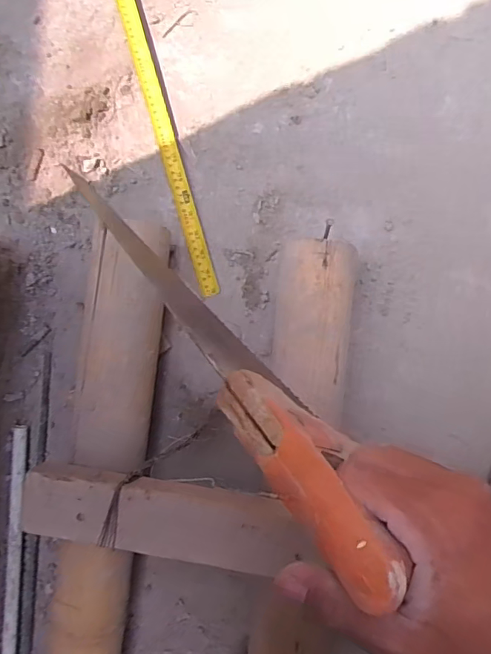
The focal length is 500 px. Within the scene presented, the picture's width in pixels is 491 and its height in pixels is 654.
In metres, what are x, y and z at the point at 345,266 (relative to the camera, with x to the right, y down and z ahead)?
(0.106, -0.064, 0.523)

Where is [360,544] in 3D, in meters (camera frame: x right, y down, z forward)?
(0.047, 0.089, 0.202)

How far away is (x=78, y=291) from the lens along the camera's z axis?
26.21 inches

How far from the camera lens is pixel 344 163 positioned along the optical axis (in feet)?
1.96

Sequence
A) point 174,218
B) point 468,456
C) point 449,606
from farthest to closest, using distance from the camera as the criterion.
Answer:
point 174,218, point 468,456, point 449,606

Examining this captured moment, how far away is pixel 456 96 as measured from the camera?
0.58 metres

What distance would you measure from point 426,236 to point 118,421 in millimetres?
418

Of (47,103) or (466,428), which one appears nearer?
(466,428)

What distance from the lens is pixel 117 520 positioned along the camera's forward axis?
0.49m

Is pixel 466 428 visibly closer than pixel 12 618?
Yes

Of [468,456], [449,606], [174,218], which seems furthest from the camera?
[174,218]

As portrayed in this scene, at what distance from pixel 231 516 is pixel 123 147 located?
0.47 meters

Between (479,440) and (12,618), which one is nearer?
(479,440)

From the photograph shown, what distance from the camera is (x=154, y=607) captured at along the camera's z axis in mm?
631

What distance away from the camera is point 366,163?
59.3cm

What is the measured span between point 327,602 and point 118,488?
12.87 inches

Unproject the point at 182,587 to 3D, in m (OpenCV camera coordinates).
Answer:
(-0.080, 0.331, 0.629)

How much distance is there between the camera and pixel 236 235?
2.007 feet

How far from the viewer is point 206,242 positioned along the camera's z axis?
619 millimetres

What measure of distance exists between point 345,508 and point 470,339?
0.43 m

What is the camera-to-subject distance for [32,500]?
495 millimetres

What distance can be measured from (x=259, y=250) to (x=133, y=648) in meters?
0.53

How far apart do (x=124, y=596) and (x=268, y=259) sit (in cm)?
41.4
